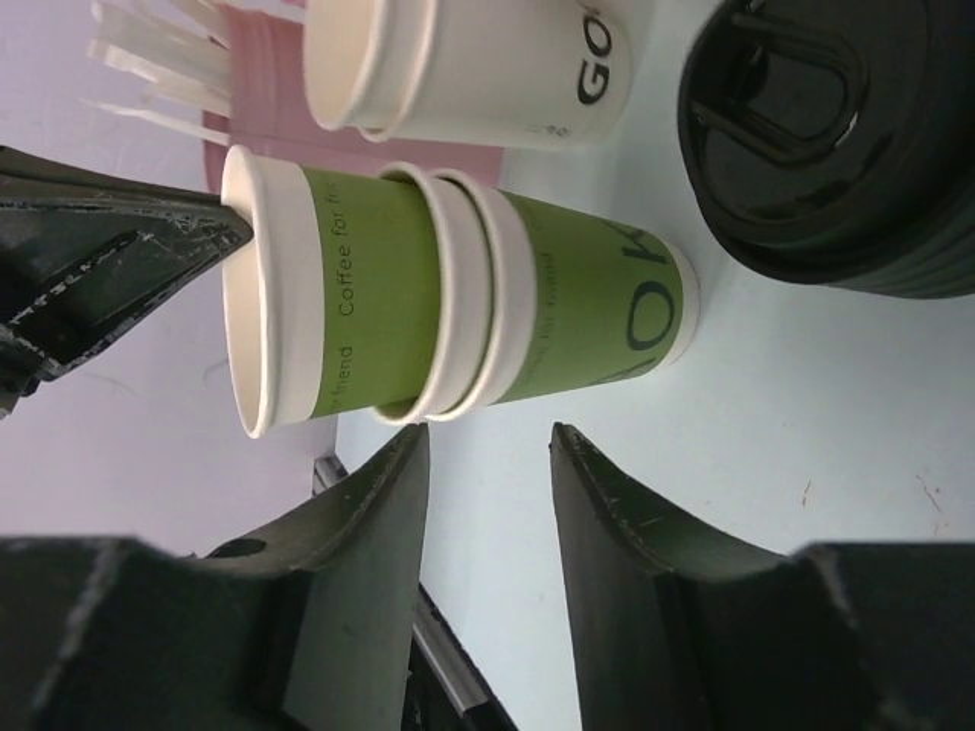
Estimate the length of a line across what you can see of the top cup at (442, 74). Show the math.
Real span ~ 14.2 cm
Edges: (305, 74), (631, 74)
Apparent span = 631 - 305 = 326 px
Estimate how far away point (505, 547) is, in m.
0.374
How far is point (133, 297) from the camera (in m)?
0.209
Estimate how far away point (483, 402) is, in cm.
19.6
